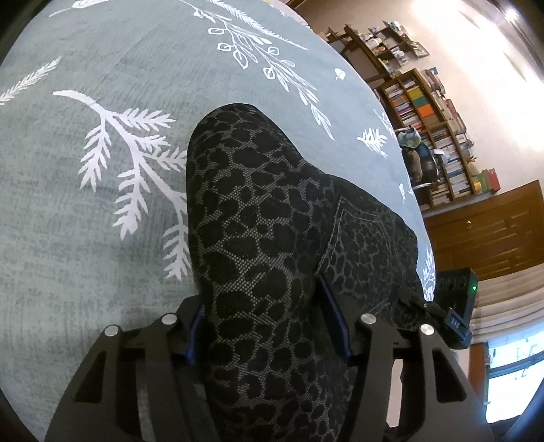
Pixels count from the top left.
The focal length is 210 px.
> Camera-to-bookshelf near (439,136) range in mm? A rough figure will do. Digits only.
1506
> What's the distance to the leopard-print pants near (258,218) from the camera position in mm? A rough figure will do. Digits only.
88
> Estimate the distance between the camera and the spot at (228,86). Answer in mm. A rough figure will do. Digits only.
177
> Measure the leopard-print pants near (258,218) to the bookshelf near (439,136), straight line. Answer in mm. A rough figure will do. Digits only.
2451
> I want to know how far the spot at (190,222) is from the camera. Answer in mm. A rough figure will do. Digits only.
96
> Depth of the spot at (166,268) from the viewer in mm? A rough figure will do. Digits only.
102
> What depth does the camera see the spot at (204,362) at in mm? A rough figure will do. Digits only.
71
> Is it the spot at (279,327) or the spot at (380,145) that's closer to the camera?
spot at (279,327)
